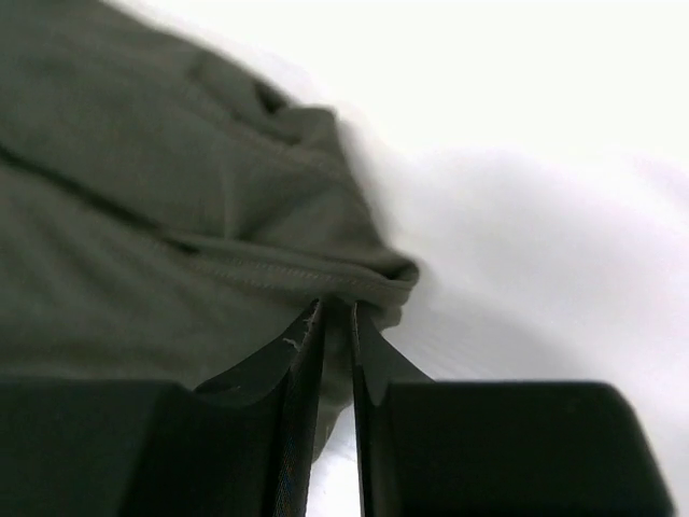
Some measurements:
Quick one: depth of the shorts near (162, 215)?
Answer:
roughly 0.168 metres
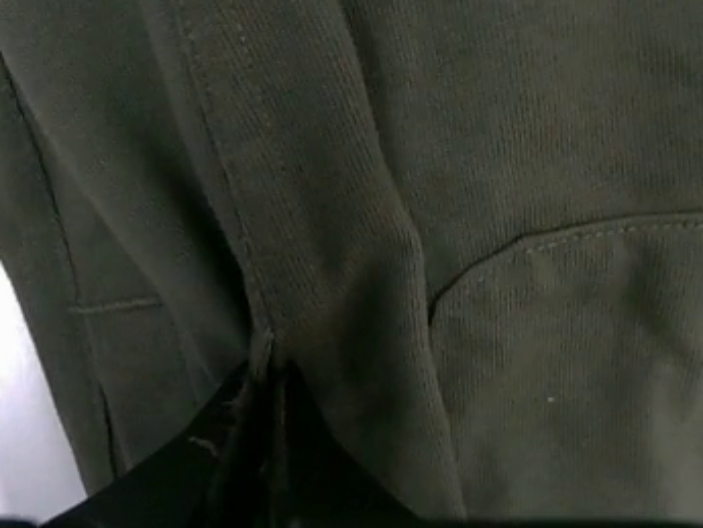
Quick one: depth of the shorts near (302, 164)?
Answer:
roughly 0.124 metres
